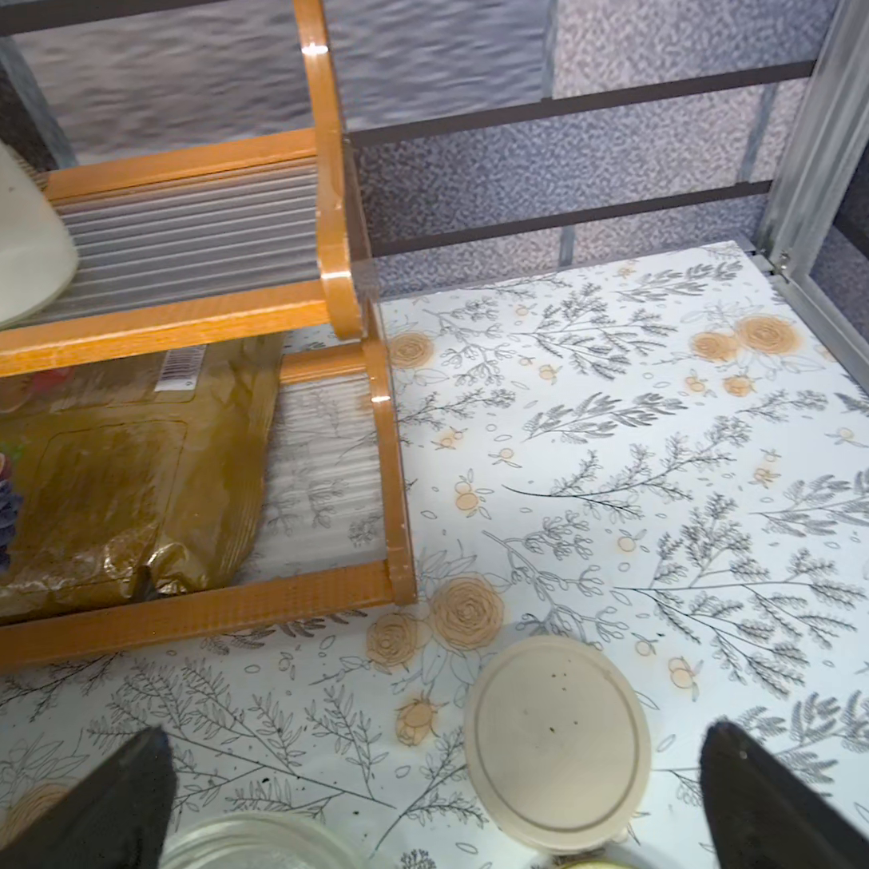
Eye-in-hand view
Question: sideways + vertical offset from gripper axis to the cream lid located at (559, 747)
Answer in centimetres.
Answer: right by 5 cm; down by 12 cm

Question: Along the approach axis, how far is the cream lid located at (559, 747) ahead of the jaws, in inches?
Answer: 4 in

